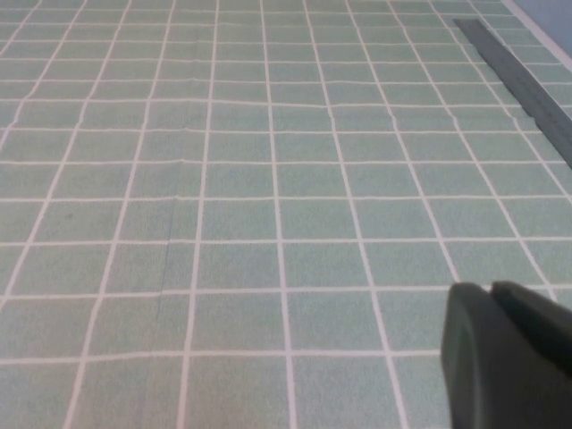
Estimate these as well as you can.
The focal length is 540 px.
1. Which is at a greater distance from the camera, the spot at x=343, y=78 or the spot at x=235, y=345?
spot at x=343, y=78
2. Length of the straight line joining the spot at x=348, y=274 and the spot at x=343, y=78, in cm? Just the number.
23.5
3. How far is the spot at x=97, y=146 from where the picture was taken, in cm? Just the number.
38.6
